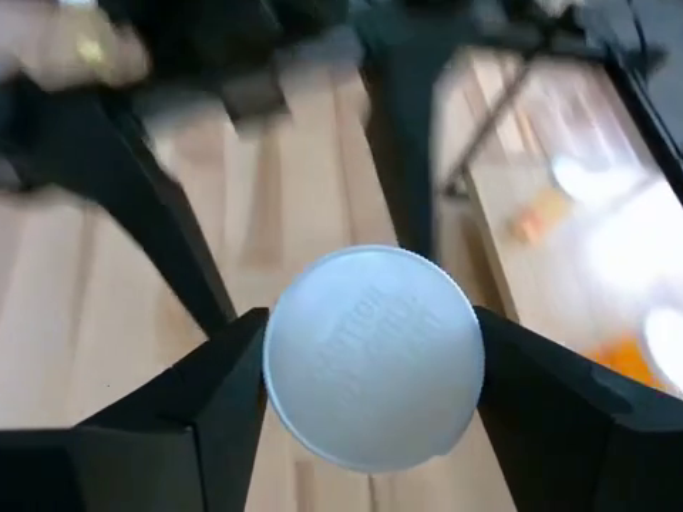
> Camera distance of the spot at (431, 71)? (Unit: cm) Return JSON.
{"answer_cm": 12.7}
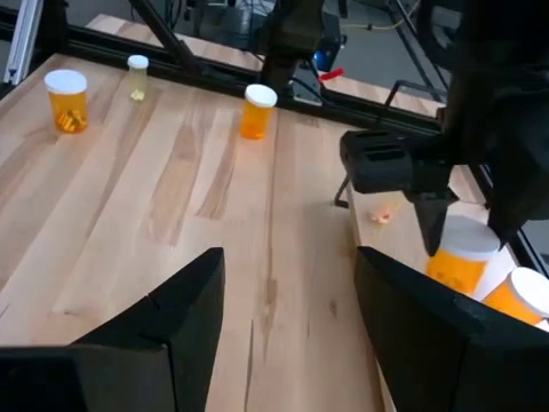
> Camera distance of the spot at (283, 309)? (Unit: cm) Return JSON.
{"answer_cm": 37.0}
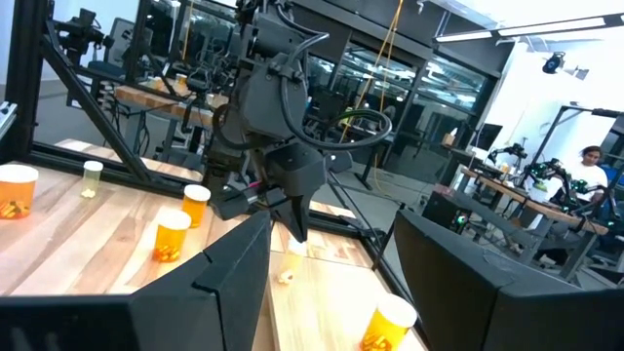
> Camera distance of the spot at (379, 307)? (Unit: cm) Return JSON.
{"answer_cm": 34.7}
